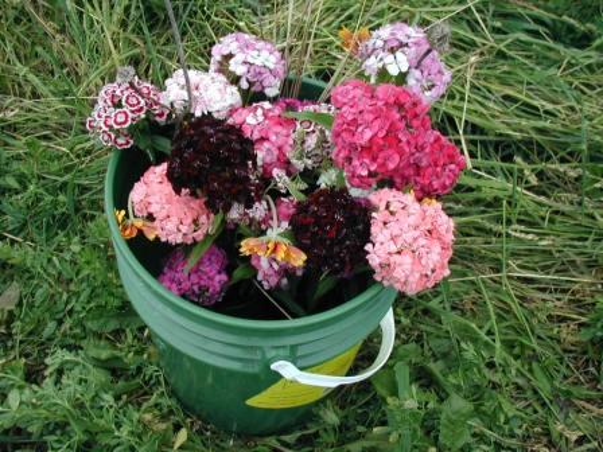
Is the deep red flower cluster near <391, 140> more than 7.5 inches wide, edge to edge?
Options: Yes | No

No

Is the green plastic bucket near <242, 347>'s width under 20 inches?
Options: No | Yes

Yes

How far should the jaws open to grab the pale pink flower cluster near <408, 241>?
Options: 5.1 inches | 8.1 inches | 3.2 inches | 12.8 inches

3.2 inches

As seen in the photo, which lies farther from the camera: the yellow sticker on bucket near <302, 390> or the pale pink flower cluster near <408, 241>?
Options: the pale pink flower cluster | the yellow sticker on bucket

the yellow sticker on bucket

